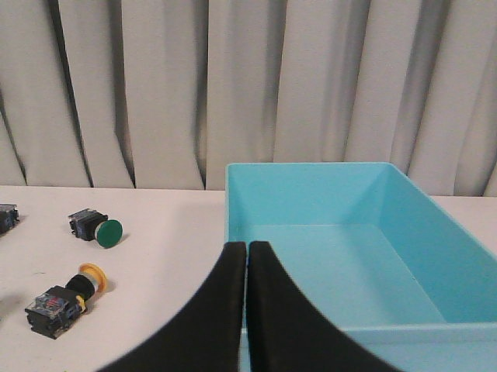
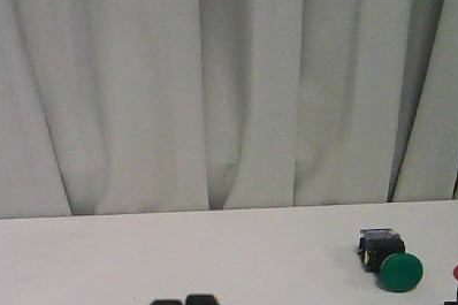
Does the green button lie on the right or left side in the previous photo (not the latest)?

Left

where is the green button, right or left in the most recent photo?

Right

